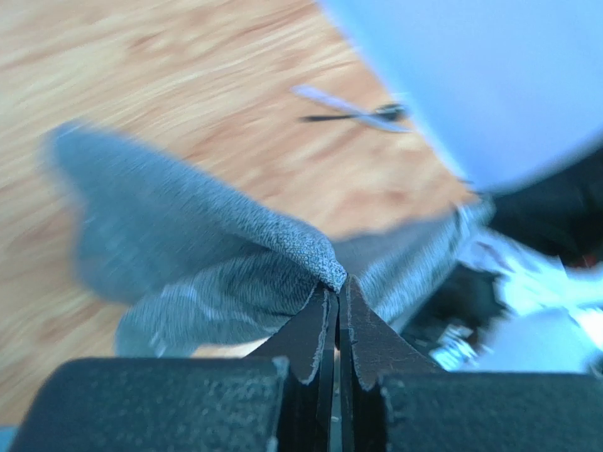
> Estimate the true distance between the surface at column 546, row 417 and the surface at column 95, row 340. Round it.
That's roughly 57 centimeters.
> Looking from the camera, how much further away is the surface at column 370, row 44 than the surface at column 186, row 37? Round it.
The surface at column 370, row 44 is 13 centimeters farther back.
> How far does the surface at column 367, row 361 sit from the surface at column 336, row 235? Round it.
Approximately 61 centimeters.
